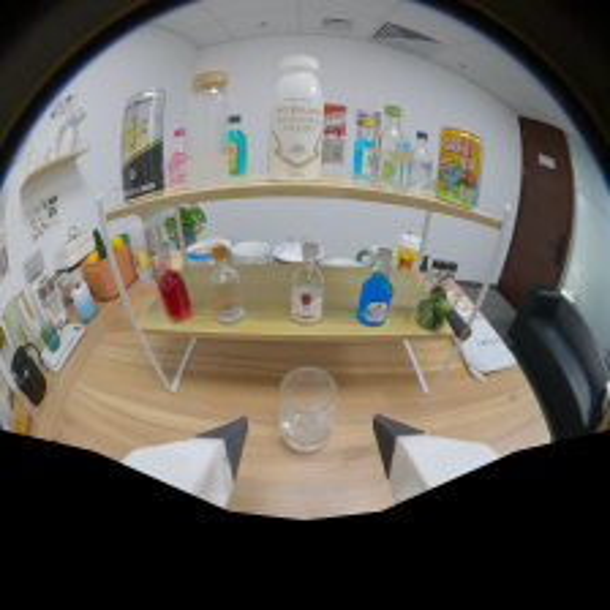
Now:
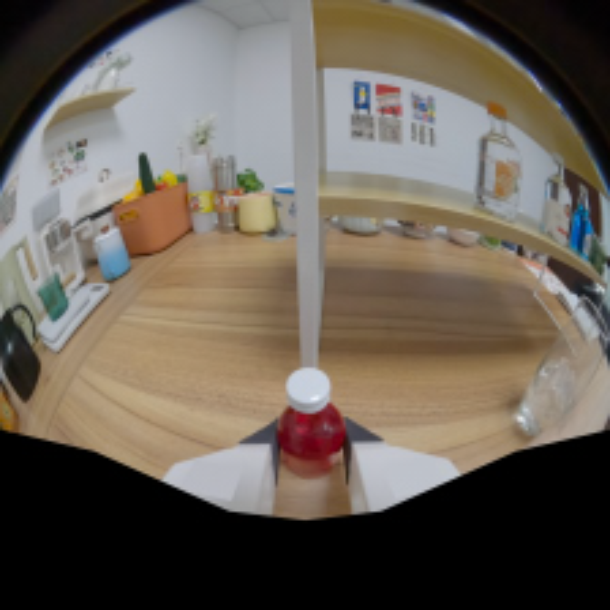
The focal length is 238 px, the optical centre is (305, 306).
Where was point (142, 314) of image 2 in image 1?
[105, 350]
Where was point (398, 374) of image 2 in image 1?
[216, 392]
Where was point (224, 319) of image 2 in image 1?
[144, 356]
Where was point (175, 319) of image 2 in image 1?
[122, 355]
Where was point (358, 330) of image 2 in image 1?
[206, 365]
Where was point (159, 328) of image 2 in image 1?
[114, 359]
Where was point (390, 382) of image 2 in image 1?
[210, 396]
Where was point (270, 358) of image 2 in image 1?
[160, 379]
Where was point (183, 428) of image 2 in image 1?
[122, 410]
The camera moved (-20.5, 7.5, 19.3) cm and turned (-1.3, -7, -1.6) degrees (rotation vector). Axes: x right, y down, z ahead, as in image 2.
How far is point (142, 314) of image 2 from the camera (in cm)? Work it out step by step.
Match in image 1: (105, 350)
Lens distortion: too large to triangulate
Depth ≈ 29.6 cm
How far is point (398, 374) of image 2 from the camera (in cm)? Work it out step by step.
Match in image 1: (216, 392)
Lens distortion: too large to triangulate
Depth ≈ 21.2 cm
